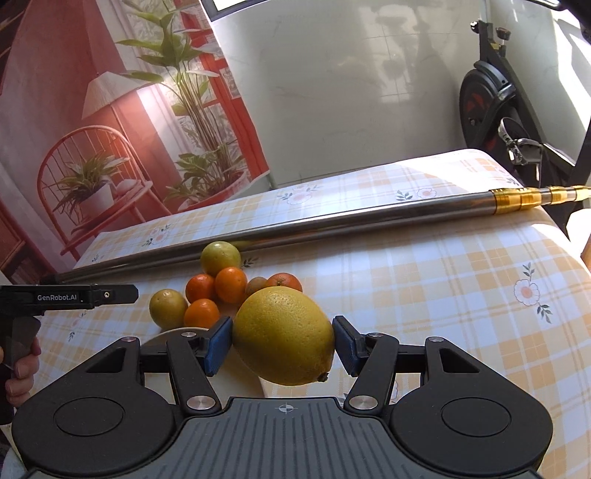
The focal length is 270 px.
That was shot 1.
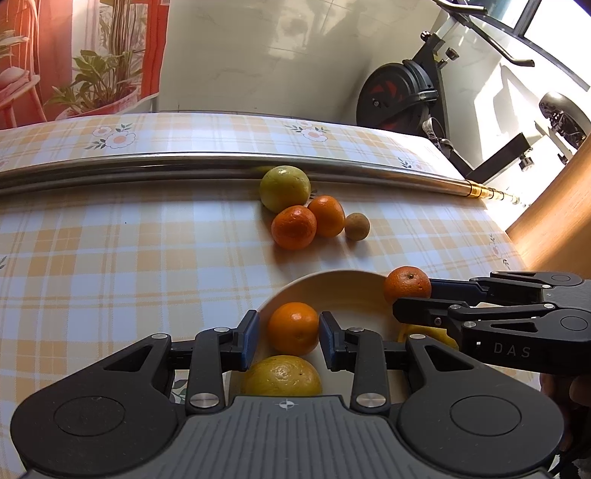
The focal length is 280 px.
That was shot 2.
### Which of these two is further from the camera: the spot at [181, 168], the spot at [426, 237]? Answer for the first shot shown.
The spot at [181, 168]

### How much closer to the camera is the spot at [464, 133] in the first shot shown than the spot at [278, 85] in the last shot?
0.303 m

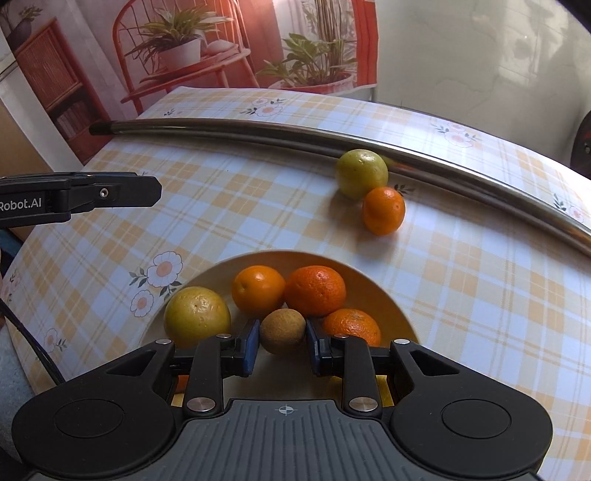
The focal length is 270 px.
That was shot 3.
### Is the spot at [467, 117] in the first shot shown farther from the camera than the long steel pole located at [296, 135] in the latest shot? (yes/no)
Yes

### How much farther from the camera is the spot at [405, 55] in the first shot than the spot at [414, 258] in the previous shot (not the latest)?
0.613 m

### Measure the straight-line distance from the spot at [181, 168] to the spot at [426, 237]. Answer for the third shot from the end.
0.957 m

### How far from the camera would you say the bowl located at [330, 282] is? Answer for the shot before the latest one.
0.208 m

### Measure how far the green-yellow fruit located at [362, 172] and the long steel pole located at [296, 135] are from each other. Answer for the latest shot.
0.099 m

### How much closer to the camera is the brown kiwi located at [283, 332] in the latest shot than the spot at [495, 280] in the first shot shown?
0.073 m

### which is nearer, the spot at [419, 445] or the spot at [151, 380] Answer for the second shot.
The spot at [419, 445]

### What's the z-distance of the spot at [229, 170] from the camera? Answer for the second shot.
0.262 m

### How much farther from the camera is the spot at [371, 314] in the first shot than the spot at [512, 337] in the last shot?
0.082 m

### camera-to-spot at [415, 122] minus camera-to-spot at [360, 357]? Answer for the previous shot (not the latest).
0.894 m

